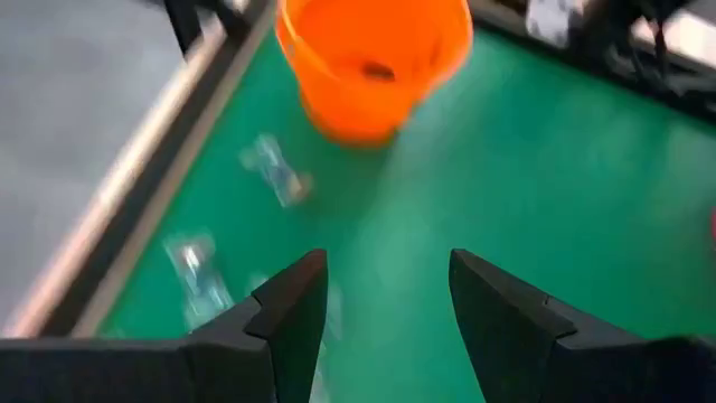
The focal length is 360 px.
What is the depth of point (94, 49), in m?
1.27
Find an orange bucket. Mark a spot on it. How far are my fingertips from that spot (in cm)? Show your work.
Where the fingertips would meet: pixel (394, 268), depth ~ 11.0 cm
Orange bucket: pixel (375, 61), depth ~ 37.5 cm
Forward = object depth - fingertip depth = 37.5 - 11.0 = 26.5 cm
Right of the fingertips ~ 0.5 cm
Down from the fingertips ~ -16.8 cm
Total distance = sqrt(forward**2 + right**2 + down**2) = sqrt(26.5**2 + 0.5**2 + (-16.8)**2) = 31.4 cm
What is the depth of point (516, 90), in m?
0.41
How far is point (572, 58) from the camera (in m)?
0.43
